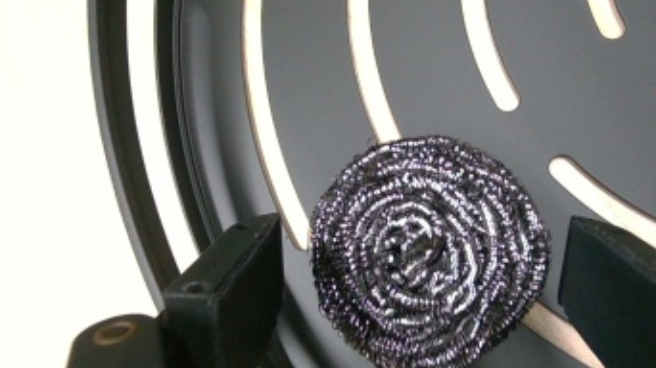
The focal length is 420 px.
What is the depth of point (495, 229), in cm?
9.5
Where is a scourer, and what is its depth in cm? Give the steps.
Pixel: (432, 253)
Edge pixels: (349, 342), (499, 163)
Size in the image = sqrt((499 - 349)**2 + (342 - 163)**2) = 234 px
Physical size ~ 5.7 cm
Depth = focal length * physical size / size in the image = 420 * 5.7 / 234 = 10.2 cm
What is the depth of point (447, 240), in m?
0.096
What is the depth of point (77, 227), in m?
0.156
